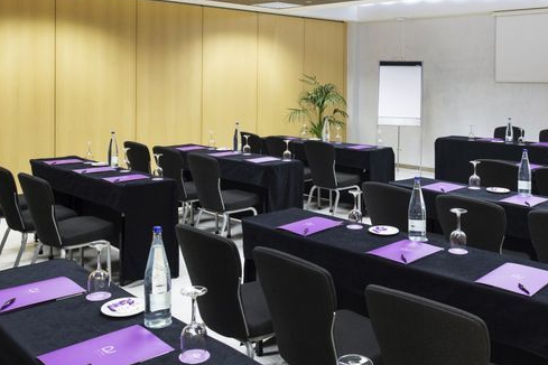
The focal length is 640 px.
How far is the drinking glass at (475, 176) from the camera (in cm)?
502.7
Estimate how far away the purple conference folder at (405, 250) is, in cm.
308.3
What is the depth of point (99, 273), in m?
2.414
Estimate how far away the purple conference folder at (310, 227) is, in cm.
358.2
